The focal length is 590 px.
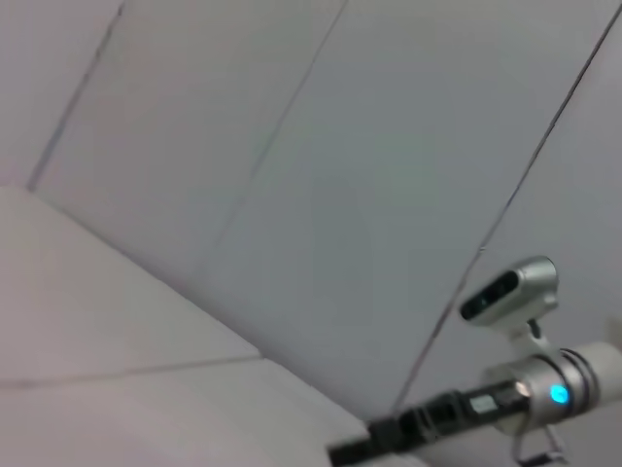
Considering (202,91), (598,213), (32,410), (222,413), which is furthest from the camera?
(202,91)

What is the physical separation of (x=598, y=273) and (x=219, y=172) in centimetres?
59.5

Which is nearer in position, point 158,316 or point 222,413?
point 222,413

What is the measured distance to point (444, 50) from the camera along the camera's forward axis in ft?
2.968

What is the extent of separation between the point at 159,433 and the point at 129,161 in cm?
64.0

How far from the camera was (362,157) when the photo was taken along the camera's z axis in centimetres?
92.6

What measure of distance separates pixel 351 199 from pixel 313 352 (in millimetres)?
245

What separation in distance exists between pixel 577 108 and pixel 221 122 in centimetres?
55.3

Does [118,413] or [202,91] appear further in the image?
[202,91]

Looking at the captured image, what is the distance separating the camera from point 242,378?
76.3 centimetres

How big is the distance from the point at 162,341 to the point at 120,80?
55.2 cm

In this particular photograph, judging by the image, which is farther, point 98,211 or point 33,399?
point 98,211

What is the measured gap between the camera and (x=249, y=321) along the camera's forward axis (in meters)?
0.957

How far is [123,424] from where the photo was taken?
0.509m

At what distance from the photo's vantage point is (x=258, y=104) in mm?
994

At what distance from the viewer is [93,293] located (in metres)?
0.780

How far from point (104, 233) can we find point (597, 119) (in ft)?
2.647

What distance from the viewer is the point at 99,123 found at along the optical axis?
1.080 metres

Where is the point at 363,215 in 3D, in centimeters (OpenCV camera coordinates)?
(9.2, -3.3, 91.4)

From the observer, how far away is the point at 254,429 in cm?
63.3

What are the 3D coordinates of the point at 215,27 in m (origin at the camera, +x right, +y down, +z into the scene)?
(-0.155, -0.364, 1.036)

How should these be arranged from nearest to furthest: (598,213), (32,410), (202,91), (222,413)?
(32,410) < (222,413) < (598,213) < (202,91)

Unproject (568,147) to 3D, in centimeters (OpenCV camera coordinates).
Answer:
(36.6, -12.5, 83.2)
